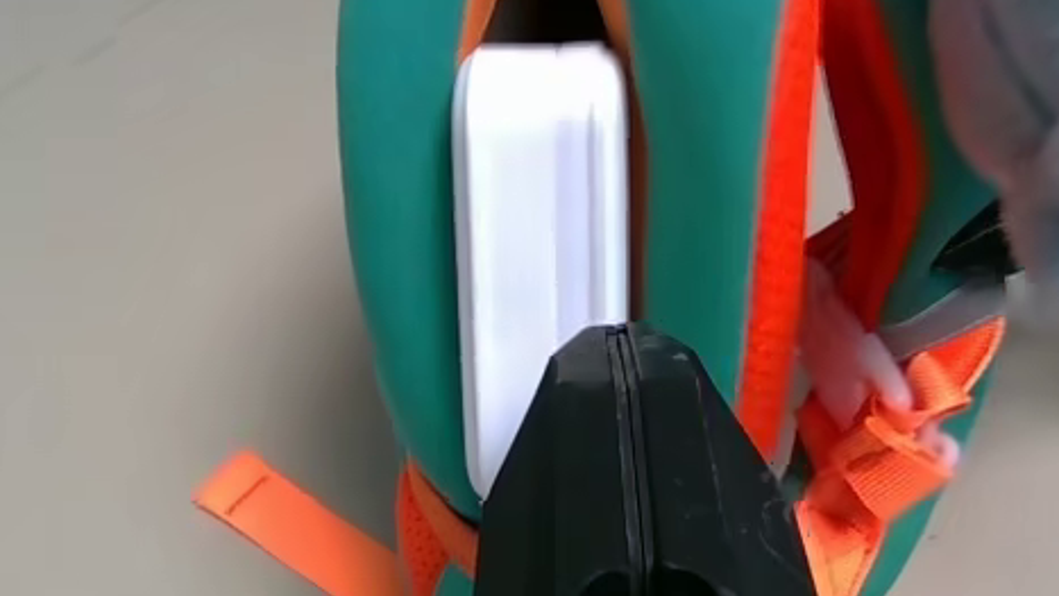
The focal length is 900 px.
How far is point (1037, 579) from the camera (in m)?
0.317
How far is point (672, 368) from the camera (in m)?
0.107
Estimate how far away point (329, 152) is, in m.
0.459
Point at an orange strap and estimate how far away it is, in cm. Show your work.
Position in the image: (243, 495)
Endpoints: (304, 575), (342, 519)
Span in pixels = sqrt((342 - 304)^2 + (575 - 519)^2) = 68 px
Actual span: about 2.3 cm
Depth = focal length * actual span / span in pixels = 900 * 2.3 / 68 = 30.4 cm
